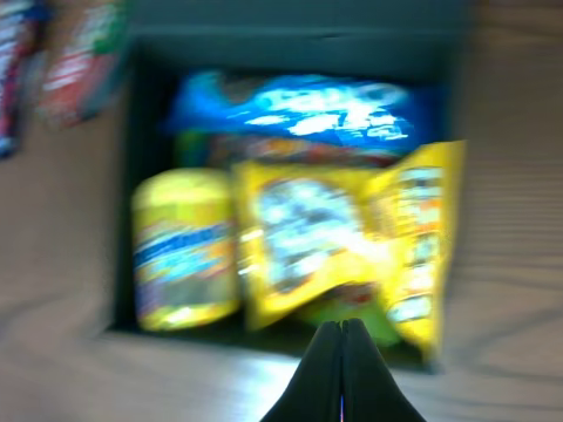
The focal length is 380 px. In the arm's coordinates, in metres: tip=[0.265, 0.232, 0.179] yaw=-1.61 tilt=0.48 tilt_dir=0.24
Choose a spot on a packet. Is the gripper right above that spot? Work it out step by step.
Packet: pixel (347, 229)
Going straight down, the gripper lands at: (368, 276)
Gap right in the image ≈ -0.012 m
Gap up in the image ≈ 0.029 m
Image right, in the arm's axes = (cos(yaw), sin(yaw)) = (cos(-1.61), sin(-1.61)) = (-0.039, -0.999)
Image up, in the arm's axes = (-sin(yaw), cos(yaw)) = (0.999, -0.039)
Move = gap right · image right + gap up · image up = -0.012 · (-0.039, -0.999) + 0.029 · (0.999, -0.039) = (0.029, 0.011) m
Goal = tip + move = (0.265, 0.232) + (0.029, 0.011) = (0.294, 0.243) m
Length of the move = √(0.029² + 0.011²) = 0.031 m
Lined up (within 0.02 m)? 0.031 ≥ 0.02, so no
